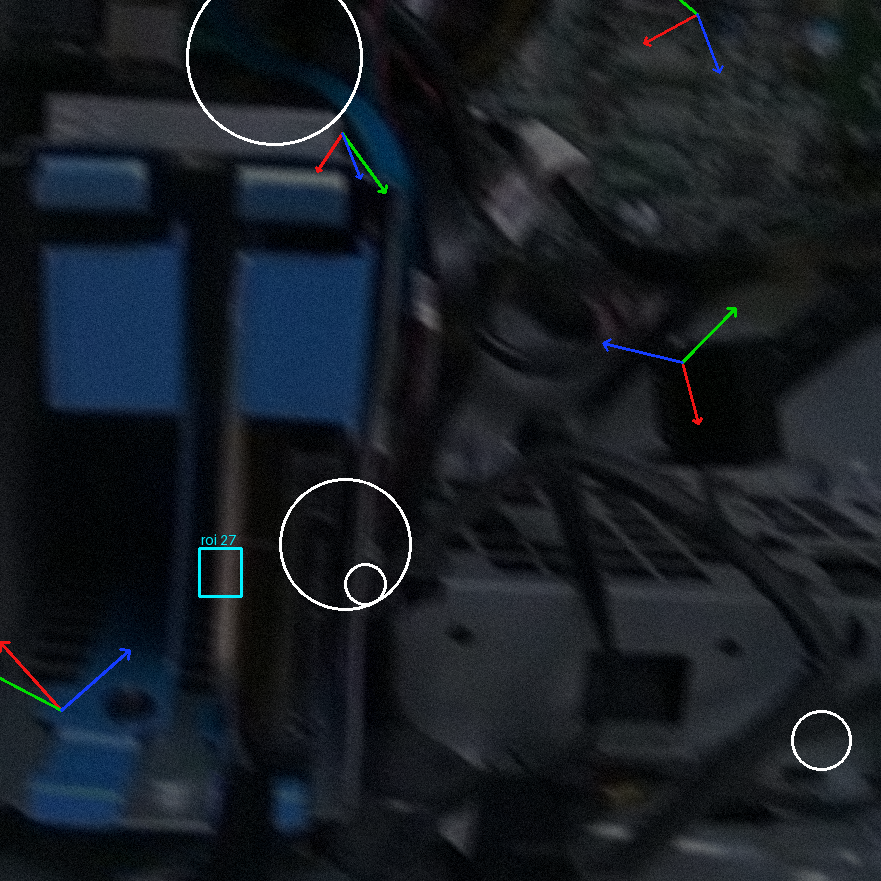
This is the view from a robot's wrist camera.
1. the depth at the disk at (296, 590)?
Close to 0.200 m.
